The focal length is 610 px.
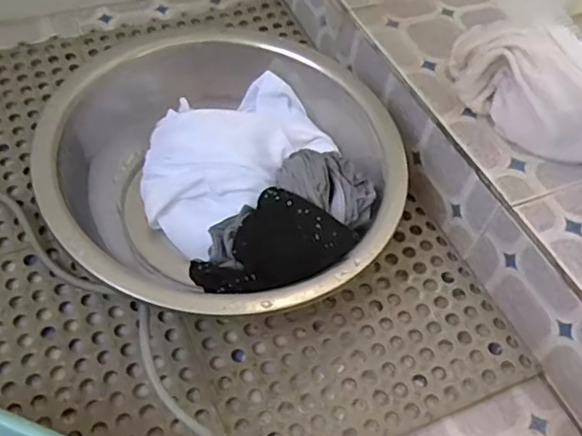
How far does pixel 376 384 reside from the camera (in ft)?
1.772

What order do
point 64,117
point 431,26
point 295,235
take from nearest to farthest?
point 295,235 → point 64,117 → point 431,26

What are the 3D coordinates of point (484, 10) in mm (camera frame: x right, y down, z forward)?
(229, -246, 741)

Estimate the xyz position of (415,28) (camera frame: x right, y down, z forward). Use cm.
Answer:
(14.1, -21.5, 70.5)

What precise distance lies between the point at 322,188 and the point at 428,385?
0.647ft

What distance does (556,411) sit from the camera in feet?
1.815

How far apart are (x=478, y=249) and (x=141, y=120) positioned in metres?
0.391

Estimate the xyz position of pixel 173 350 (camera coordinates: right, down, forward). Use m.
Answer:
(-0.104, 0.117, 0.537)

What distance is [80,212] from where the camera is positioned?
0.538 metres

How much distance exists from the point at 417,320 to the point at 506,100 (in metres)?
0.222

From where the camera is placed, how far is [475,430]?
530 millimetres

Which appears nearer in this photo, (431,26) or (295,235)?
(295,235)

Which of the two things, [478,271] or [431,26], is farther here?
[431,26]

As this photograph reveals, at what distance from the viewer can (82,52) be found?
741 millimetres

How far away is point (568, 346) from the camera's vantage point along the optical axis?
536 millimetres

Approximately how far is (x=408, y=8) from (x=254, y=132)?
0.273m

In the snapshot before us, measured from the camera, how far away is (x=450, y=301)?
598 millimetres

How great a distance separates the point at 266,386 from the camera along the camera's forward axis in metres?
0.527

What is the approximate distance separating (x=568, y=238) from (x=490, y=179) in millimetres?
82

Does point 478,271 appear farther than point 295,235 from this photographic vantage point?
Yes

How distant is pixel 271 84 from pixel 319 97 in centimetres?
5.5

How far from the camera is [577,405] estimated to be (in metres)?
0.549

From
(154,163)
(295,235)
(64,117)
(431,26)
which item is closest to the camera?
(295,235)
